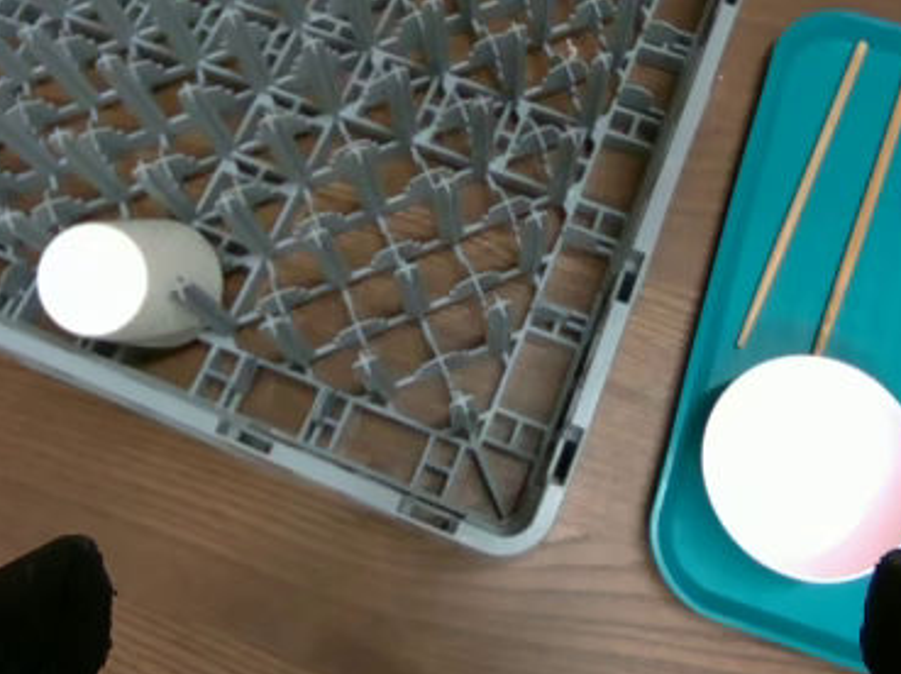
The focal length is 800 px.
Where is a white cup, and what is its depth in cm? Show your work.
Position in the image: (115, 264)
Edge pixels: (37, 283), (223, 283)
Apparent size = 223 - 37 = 186 px
Physical size ≈ 9.8 cm
Depth = focal length * physical size / apparent size = 800 * 9.8 / 186 = 42.2 cm
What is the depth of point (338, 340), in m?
0.475
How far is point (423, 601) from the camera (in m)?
0.452
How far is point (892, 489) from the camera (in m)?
0.432
